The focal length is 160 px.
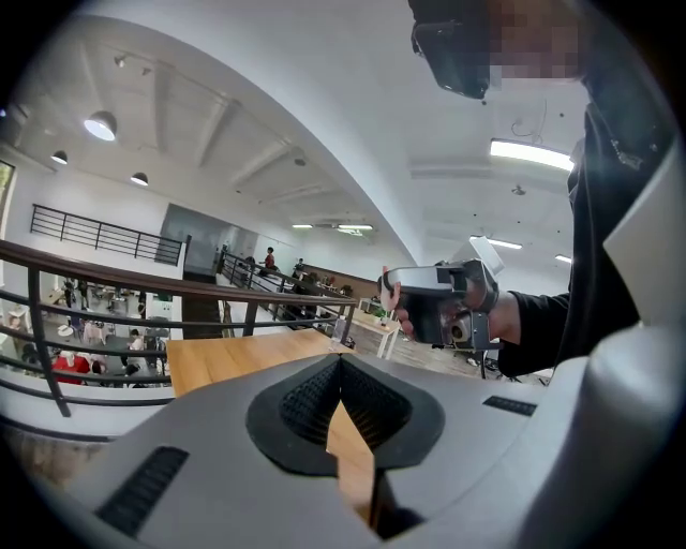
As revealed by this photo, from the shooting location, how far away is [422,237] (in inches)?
140.27

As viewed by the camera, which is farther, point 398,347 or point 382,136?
point 398,347

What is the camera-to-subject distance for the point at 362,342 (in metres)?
3.100

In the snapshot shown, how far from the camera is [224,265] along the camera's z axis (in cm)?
456.0

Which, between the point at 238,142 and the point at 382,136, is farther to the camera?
the point at 238,142

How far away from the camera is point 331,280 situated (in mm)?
5474

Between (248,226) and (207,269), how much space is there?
197.6 centimetres

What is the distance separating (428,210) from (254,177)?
4.430 meters

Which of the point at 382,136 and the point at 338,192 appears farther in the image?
the point at 338,192

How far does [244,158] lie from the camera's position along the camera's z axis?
313.8 centimetres

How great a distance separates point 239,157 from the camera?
3107 mm

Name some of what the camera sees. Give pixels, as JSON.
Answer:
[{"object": "dark railing", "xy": [161, 288]}]

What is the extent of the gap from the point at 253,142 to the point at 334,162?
314.0cm

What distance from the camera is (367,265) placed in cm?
493.2

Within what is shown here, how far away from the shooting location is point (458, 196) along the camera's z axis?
7.649 feet

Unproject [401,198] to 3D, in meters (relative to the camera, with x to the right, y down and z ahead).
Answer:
(0.867, -1.119, 2.131)

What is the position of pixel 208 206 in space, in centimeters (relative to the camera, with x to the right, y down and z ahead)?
(-397.9, -212.3, 389.2)

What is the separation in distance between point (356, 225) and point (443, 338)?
4205 mm
